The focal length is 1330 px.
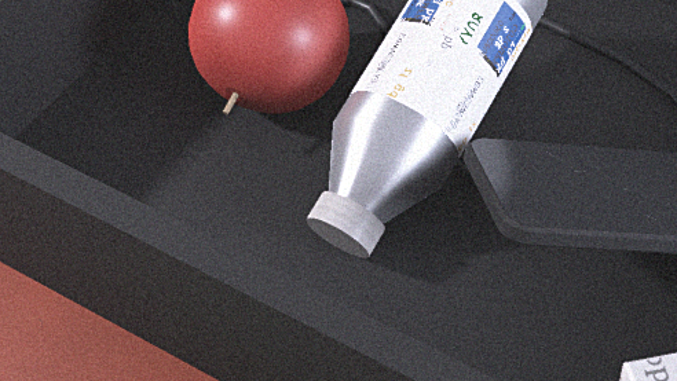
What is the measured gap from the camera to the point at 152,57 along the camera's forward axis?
0.639 meters

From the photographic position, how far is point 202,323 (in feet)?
1.635

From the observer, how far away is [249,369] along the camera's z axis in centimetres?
50.3

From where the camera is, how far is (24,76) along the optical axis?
1.956ft

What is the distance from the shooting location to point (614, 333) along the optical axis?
0.529 meters

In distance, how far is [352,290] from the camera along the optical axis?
0.548m

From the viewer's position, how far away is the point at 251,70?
56.5 centimetres

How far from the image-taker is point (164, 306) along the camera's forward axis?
50.6 cm

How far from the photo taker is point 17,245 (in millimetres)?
546
